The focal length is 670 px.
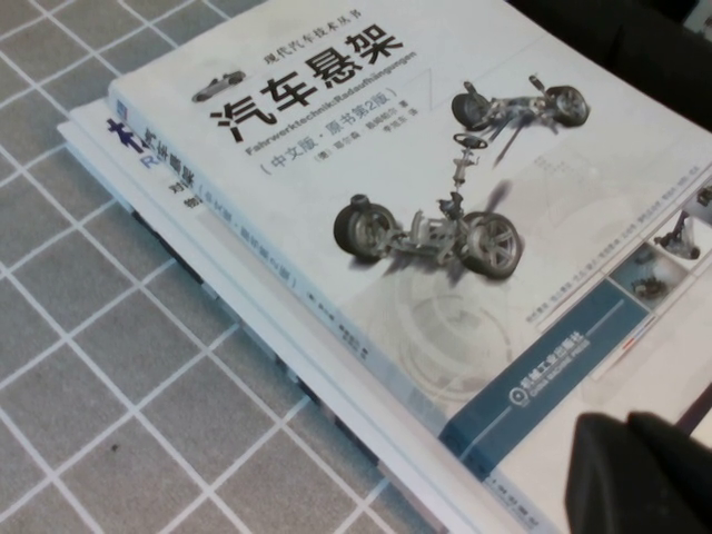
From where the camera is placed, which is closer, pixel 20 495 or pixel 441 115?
pixel 20 495

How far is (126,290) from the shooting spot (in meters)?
0.313

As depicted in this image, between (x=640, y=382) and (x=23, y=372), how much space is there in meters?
0.249

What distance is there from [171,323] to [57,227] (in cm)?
7.6

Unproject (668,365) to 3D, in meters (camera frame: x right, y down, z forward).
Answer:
(0.116, 0.031, 0.252)

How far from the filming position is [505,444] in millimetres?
232

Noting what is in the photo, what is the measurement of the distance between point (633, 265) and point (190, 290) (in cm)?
19.3

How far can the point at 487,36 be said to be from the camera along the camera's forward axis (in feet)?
1.121

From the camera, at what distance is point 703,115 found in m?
0.317

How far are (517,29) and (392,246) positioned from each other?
0.152 metres

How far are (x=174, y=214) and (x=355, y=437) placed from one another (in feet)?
0.400

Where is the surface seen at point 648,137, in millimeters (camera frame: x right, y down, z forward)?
(134, -66, 309)

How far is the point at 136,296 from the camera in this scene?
313mm

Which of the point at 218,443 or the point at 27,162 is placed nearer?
the point at 218,443

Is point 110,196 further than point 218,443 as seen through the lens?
Yes

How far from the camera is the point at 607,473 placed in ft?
0.309

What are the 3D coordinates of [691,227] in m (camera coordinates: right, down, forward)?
(0.140, -0.023, 0.283)

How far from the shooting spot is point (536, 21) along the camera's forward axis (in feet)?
1.166

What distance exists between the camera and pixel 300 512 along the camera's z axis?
0.884 ft

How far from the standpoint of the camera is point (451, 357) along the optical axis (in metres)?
0.247

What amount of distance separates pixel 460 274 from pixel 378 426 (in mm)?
68
